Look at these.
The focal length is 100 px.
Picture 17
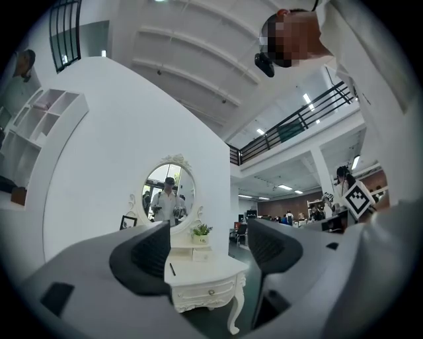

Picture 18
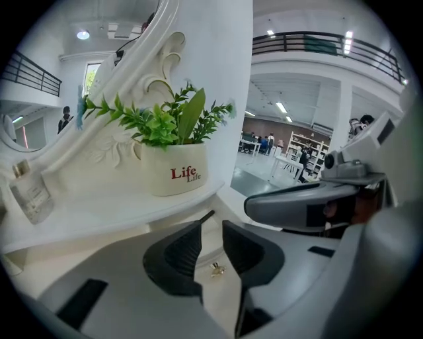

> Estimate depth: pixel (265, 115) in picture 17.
14 ft
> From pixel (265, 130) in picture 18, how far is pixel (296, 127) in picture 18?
5 ft
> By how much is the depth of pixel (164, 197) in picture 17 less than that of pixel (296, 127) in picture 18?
10 ft
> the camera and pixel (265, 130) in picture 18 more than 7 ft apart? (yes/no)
yes
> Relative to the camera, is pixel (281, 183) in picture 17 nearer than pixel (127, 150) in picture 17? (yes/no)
no
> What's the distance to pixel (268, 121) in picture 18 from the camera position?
15 ft
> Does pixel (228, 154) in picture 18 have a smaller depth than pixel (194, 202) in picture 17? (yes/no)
yes
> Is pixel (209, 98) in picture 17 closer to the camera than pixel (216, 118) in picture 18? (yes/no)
no
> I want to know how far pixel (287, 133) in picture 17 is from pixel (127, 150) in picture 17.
12 ft
